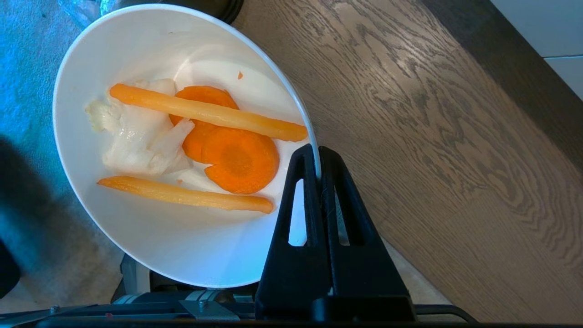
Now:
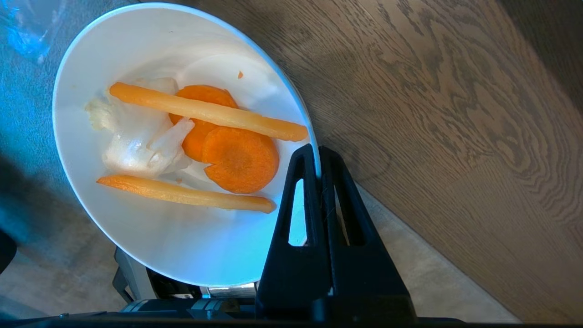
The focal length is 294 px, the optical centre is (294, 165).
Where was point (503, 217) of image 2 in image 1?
[508, 258]
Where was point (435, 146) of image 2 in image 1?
[430, 178]
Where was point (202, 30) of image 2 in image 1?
on the gripper
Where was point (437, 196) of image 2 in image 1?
[438, 231]
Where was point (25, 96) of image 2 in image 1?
hidden
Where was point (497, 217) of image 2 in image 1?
[502, 257]
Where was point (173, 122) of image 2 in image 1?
moved
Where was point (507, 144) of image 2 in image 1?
[498, 177]
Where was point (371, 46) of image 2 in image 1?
[367, 86]
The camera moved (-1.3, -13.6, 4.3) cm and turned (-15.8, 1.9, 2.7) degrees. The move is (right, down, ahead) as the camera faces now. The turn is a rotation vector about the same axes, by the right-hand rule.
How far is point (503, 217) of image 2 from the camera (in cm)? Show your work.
Match in image 1: (508, 258)
Lens distortion: small
Corrected for the turn = (508, 258) rotated by (15.8, -1.9, -2.7) degrees = (487, 164)
Shift in y = 164 - 217 = -53 px
Pixels from centre = 164 - 165 = -1 px
Depth = (focal length * move down - pixels from centre * move ahead) / shift = (294 * (-13.6) - (-1) * 4.3) / (-53) = (-3998.4 - (-4.3)) / (-53) = -3994.1 / (-53) = 75.4 cm
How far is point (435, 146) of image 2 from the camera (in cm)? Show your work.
Match in image 1: (430, 178)
Lens distortion: small
Corrected for the turn = (430, 178) rotated by (15.8, -1.9, -2.7) degrees = (421, 90)
Shift in y = 90 - 146 = -56 px
Pixels from centre = 90 - 165 = -75 px
Depth = (focal length * move down - pixels from centre * move ahead) / shift = (294 * (-13.6) - (-75) * 4.3) / (-56) = (-3998.4 - (-322.5)) / (-56) = -3675.9 / (-56) = 65.6 cm
